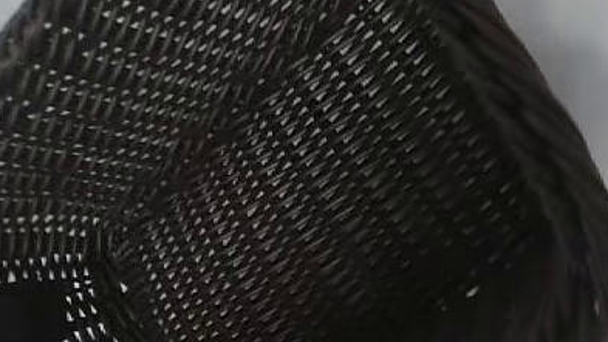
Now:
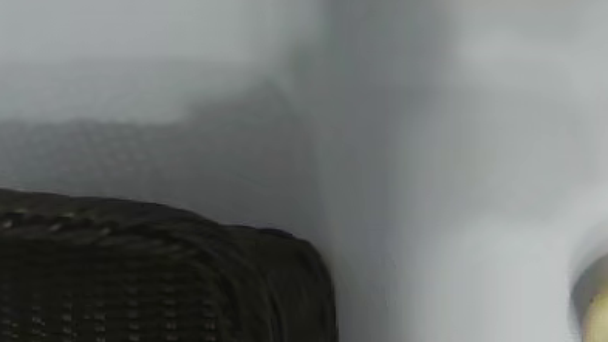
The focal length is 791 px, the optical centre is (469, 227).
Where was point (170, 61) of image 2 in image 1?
[605, 97]
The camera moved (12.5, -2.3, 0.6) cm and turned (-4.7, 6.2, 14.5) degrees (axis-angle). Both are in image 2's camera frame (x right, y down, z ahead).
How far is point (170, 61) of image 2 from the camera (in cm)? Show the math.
Same point in image 1: (605, 97)
Lens distortion: small
Corrected for the turn = (605, 97) rotated by (4.7, -6.2, -14.5) degrees = (475, 12)
Parallax in x = 475 - 170 = 305 px
Pixels from centre = 475 - 469 = 6 px
Depth = (focal length · move right - pixels from centre · move ahead) / parallax = (791 · 12.5 - 6 · 0.6) / 305 = (9887.5 - 3.6) / 305 = 9883.9 / 305 = 32.4 cm
